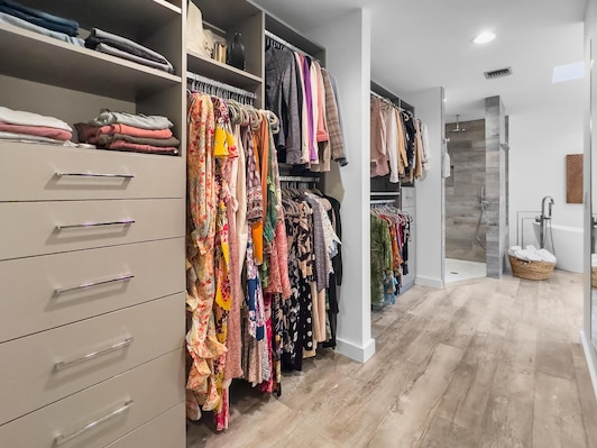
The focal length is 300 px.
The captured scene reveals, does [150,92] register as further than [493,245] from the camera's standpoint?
No

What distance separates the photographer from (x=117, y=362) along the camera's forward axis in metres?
1.09

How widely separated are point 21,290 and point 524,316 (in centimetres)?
356

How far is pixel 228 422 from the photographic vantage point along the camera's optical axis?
5.09 feet

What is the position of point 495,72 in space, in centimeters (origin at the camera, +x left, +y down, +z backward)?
(-204, -157, -299)

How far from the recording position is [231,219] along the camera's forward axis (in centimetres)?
138

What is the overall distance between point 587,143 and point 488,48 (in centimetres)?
120

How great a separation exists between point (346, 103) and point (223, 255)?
141 centimetres

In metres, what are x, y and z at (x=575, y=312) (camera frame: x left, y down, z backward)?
(-2.65, 0.84, -2.85)

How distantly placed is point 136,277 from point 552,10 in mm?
2962

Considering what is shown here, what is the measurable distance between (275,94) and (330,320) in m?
1.54

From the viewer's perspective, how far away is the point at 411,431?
1.47 meters

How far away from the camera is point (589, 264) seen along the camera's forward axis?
6.18 feet

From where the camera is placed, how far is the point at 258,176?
58.5 inches

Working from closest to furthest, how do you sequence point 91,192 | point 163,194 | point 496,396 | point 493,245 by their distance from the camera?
point 91,192
point 163,194
point 496,396
point 493,245

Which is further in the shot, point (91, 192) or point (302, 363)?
point (302, 363)

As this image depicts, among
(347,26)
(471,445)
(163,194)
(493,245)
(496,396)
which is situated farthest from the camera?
(493,245)

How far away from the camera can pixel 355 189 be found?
2078 mm

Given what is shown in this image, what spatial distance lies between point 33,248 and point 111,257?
0.69 ft

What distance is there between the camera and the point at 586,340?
212 centimetres

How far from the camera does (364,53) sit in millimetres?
2012

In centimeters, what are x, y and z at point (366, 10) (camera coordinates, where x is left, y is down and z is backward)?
(-47, -146, -198)

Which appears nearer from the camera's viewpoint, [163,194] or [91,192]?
[91,192]
